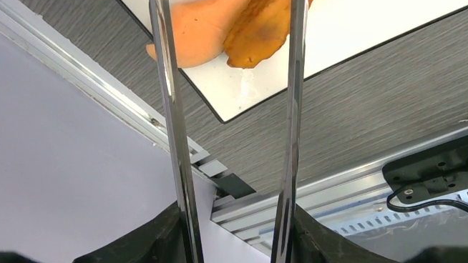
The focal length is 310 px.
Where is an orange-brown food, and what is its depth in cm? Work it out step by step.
Pixel: (259, 32)
Edge pixels: (240, 13), (282, 44)
Size in pixels = √((282 − 240)² + (44 − 13)²) = 52 px
Actual size ≈ 3.0 cm
Distance from the camera = focal length × actual size ÷ size in pixels = 310 × 3.0 ÷ 52 = 17.9 cm
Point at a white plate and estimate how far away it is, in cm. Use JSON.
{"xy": [358, 17], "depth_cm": 18.0}
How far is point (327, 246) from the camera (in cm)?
8.3
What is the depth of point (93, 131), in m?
0.31
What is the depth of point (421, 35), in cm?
20.1
